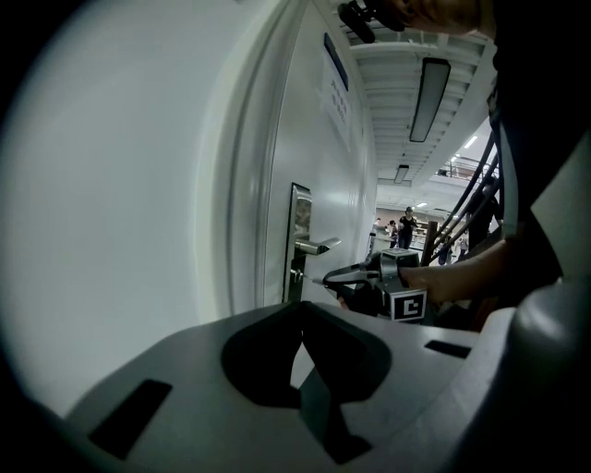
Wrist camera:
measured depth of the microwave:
no microwave in view
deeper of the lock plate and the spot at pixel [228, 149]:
the lock plate
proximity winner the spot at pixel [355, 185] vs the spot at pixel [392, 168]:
the spot at pixel [355, 185]
